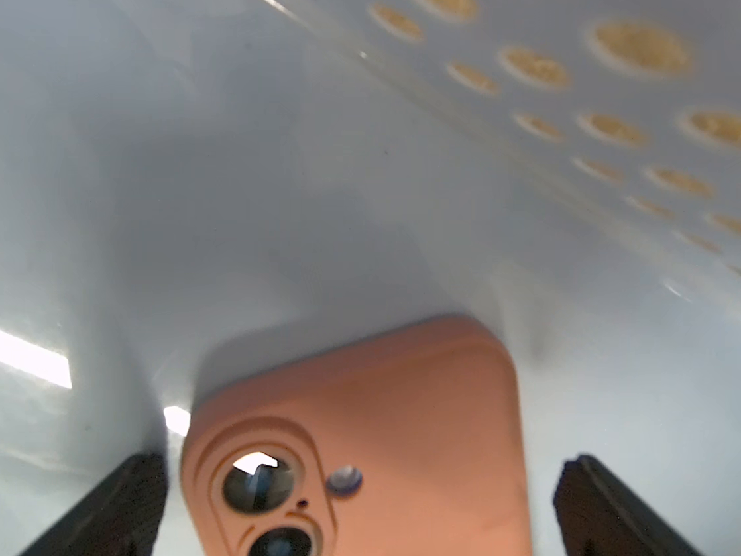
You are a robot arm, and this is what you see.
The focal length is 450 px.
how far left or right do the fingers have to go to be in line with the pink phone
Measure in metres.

For the pink phone: 0.002 meters to the left.

